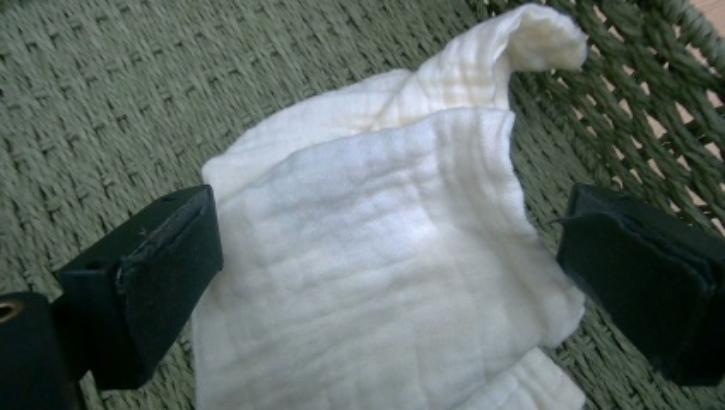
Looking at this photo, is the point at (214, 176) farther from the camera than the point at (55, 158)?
No.
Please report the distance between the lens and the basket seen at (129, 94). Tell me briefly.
Around 6 inches.
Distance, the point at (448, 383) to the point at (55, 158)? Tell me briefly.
approx 7 inches
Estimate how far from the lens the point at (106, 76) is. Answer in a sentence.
I'd estimate 6 inches.
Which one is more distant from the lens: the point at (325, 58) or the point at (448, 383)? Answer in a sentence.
The point at (325, 58) is further away.
